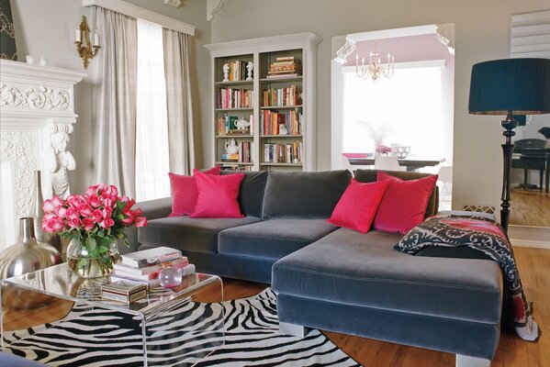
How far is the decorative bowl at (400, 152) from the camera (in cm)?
719.5
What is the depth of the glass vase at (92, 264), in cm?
226.0
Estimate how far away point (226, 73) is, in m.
5.910
